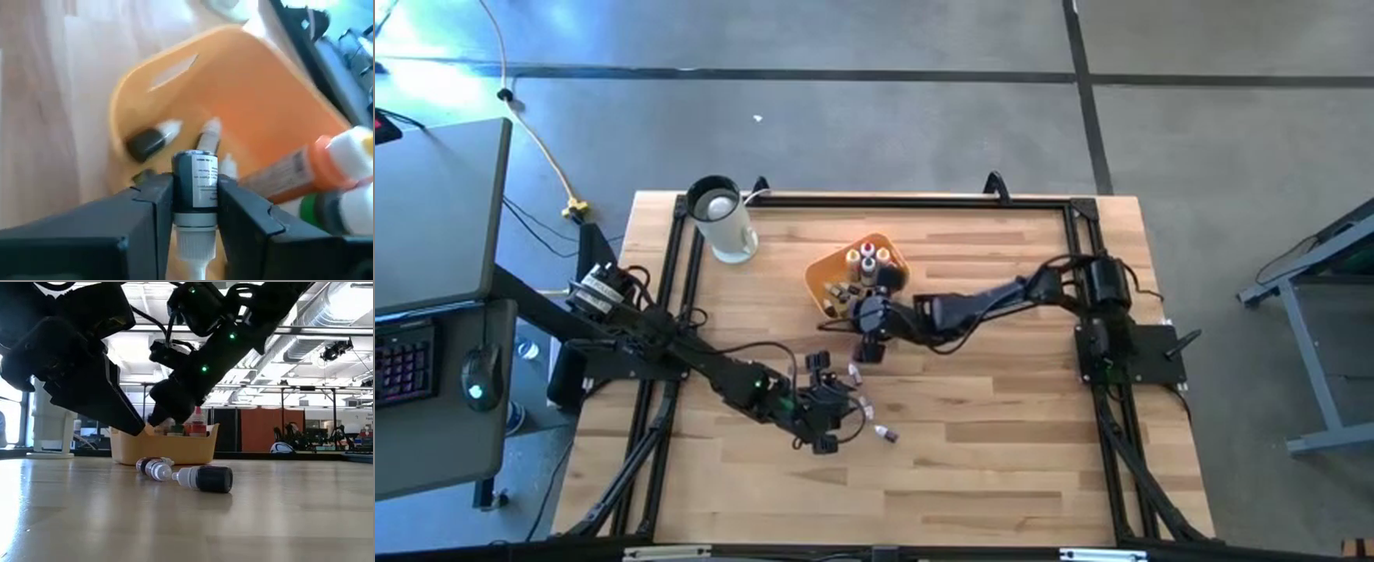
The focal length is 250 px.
- Determine whether the yellow-orange tray at 245,85 is positioned at a distance of less than 50cm from the camera.
- yes
- Find the distance between the point at 157,171 and the camera. Report lengths in cm.
- 18.3cm
- What distance is there between the dark bottle at 196,178 and the yellow-orange tray at 245,85 in cm?
- 13.0cm
